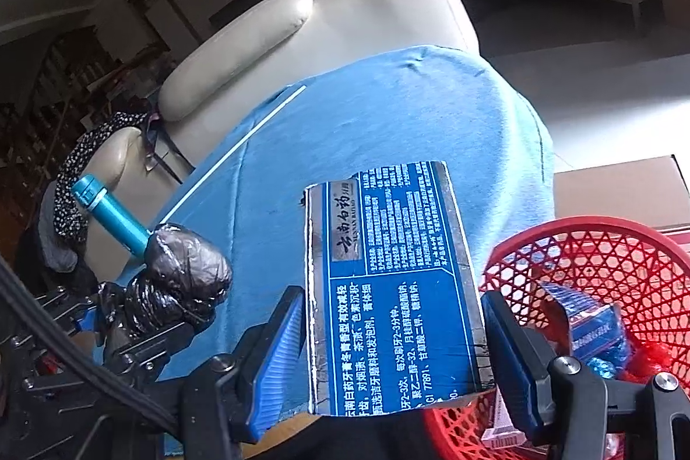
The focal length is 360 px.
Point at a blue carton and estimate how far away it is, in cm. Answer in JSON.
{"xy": [394, 320], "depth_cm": 10.7}
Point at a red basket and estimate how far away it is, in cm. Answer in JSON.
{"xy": [620, 262], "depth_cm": 27.1}
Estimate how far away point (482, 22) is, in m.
2.288
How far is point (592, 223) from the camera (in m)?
0.277
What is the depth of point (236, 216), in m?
0.520
